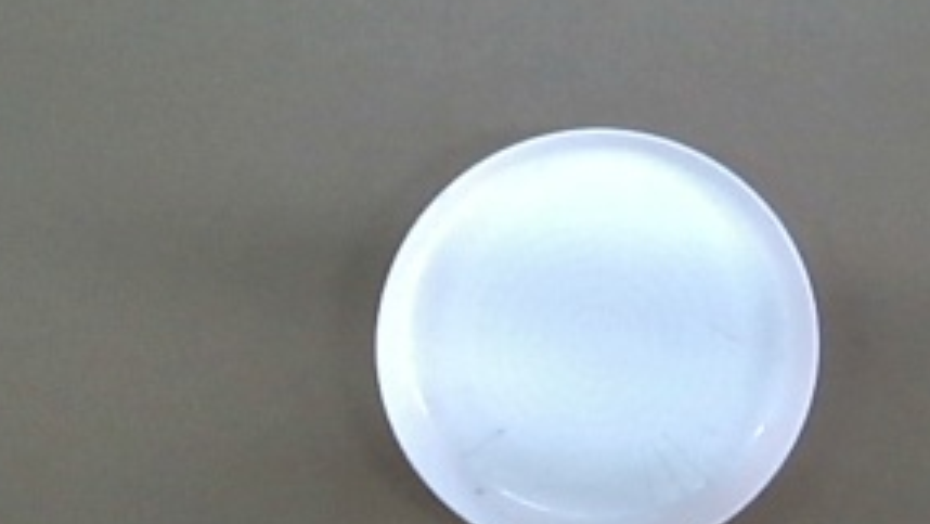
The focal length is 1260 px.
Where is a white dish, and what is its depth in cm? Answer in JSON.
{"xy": [593, 336], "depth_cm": 54.0}
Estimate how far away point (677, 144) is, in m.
0.528
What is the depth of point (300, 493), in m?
0.554
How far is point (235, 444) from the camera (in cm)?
55.0
